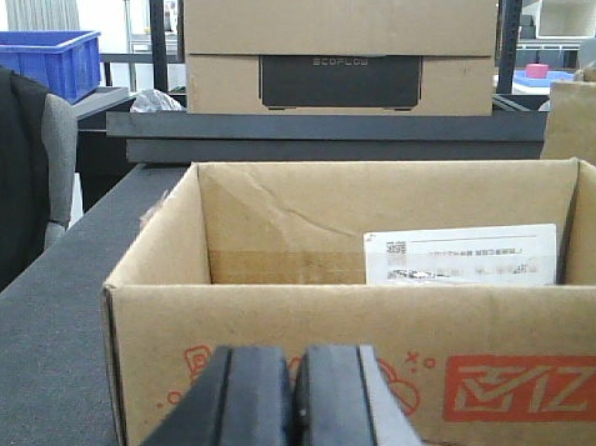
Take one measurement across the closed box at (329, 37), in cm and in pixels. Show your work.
Physical size ≈ 47.6 cm
Edges: (183, 37), (495, 39)
Size in pixels = √((495 − 183)² + (39 − 37)²) = 312 px
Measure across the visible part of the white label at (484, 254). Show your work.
Physical size ≈ 10.8 cm
Edges: (365, 254), (559, 254)
Size in pixels = 559 − 365 = 194 px
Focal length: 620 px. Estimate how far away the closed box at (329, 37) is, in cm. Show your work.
Distance from the camera = focal length × physical size / size in pixels = 620 × 47.6 / 312 = 94.6 cm
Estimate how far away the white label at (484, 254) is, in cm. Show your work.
Distance from the camera = focal length × physical size / size in pixels = 620 × 10.8 / 194 = 34.5 cm
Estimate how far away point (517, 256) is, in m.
0.344
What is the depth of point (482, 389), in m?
0.212
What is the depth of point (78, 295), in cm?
55.3
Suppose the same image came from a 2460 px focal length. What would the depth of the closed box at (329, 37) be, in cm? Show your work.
Distance from the camera = focal length × physical size / size in pixels = 2460 × 47.6 / 312 = 375.3 cm
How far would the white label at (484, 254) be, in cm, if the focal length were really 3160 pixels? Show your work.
Distance from the camera = focal length × physical size / size in pixels = 3160 × 10.8 / 194 = 175.9 cm
